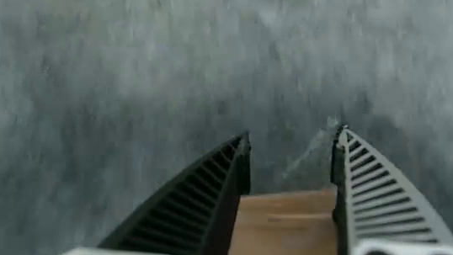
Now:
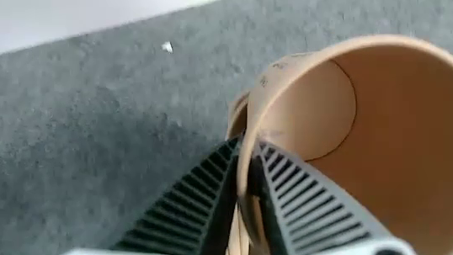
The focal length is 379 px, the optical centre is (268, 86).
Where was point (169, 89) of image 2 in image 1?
[376, 44]
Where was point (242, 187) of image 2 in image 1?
moved
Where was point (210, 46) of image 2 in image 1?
out of view
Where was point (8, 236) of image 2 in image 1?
out of view
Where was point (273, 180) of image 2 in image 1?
on the gripper
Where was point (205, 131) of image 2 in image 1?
[447, 150]
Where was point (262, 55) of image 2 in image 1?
out of view
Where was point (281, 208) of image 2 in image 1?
on the gripper
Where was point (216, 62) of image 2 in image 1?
out of view
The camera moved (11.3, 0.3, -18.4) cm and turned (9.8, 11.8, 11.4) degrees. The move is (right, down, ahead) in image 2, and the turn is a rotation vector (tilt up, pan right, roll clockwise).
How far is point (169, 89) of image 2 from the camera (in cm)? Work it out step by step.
Same point in image 1: (376, 44)
Lens distortion: small
With the camera's turn undone = (376, 44) rotated by (-9.8, -11.8, -11.4) degrees = (291, 97)
Parallax in x = 291 - 169 = 122 px
Pixels from centre = 291 - 268 = 23 px
Depth = (focal length * move right - pixels from centre * move ahead) / parallax = (379 * 11.3 - 23 * (-18.4)) / 122 = (4282.7 - (-423.2)) / 122 = 4705.9 / 122 = 38.6 cm
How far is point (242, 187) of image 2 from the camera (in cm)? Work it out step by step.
Same point in image 1: it moved, so can't triangulate
Depth: about 11.7 cm
